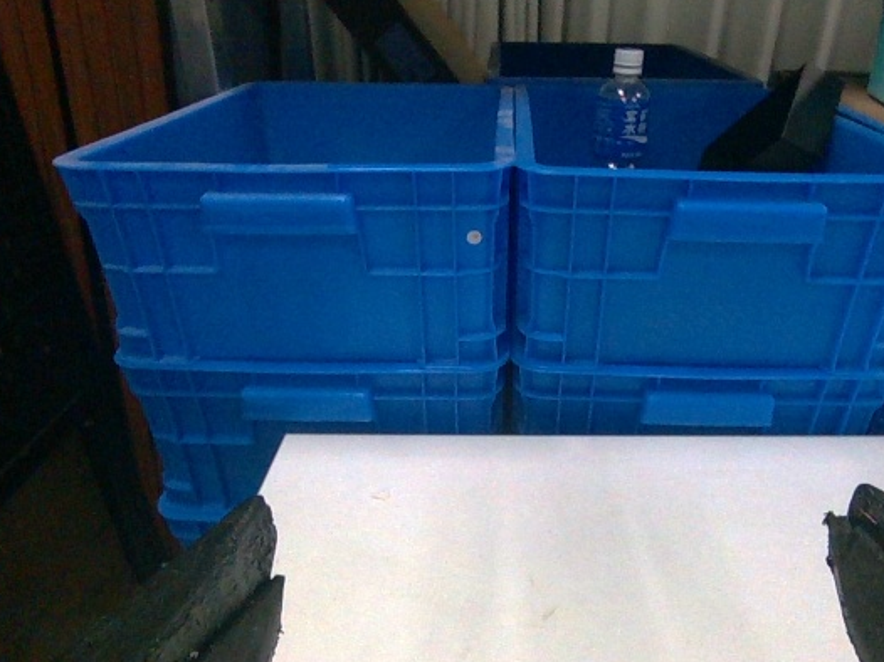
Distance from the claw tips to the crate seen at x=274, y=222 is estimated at 409 millimeters.
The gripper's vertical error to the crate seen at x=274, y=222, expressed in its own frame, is 77 millimeters down.
